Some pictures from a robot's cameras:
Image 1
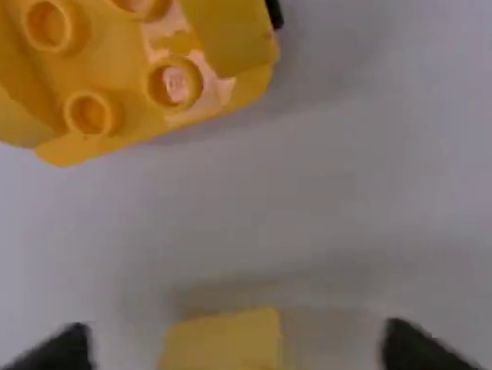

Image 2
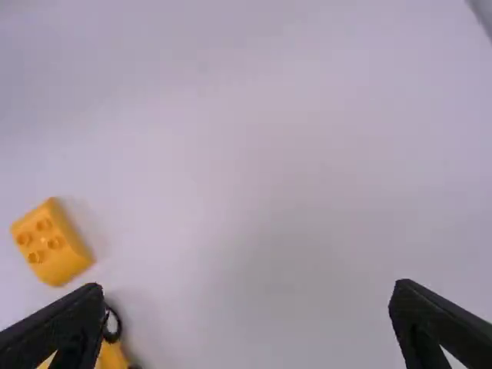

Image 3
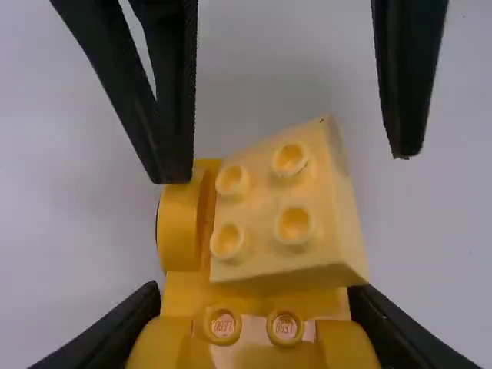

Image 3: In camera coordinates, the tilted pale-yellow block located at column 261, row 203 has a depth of three inches.
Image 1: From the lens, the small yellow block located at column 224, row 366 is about three inches away.
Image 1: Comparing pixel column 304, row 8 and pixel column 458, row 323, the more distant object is pixel column 458, row 323.
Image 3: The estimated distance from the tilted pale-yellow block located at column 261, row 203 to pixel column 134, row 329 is two inches.
